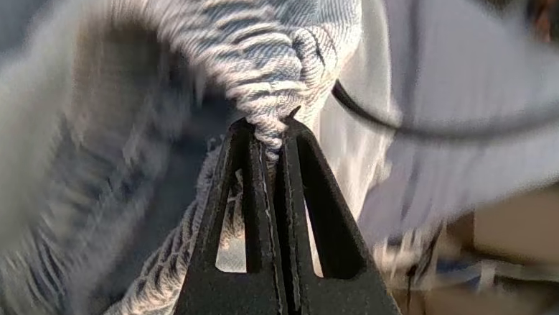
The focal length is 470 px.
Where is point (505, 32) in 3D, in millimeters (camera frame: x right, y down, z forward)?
(250, -140, 547)

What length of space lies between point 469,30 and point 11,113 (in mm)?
443

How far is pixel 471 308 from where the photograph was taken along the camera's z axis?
1.47 meters

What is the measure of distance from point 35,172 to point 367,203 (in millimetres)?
313

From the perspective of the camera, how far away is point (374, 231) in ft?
1.57

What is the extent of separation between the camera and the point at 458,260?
1.60m

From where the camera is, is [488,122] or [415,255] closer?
[488,122]

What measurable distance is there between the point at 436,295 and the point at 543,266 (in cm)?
31.3

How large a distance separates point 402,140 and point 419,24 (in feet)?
0.34

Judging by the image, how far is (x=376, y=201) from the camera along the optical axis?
45.7 centimetres

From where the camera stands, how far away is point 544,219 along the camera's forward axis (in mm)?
1348

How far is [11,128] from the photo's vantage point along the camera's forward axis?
0.661 feet

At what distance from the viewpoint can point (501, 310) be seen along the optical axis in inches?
57.06

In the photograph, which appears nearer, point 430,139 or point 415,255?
point 430,139

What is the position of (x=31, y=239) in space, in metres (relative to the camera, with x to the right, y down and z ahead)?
(-0.115, 0.038, 0.206)

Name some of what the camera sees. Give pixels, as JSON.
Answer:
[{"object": "gathered waistband", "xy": [262, 96]}]

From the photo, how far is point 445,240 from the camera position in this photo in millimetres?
1637

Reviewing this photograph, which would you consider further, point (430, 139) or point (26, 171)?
point (430, 139)
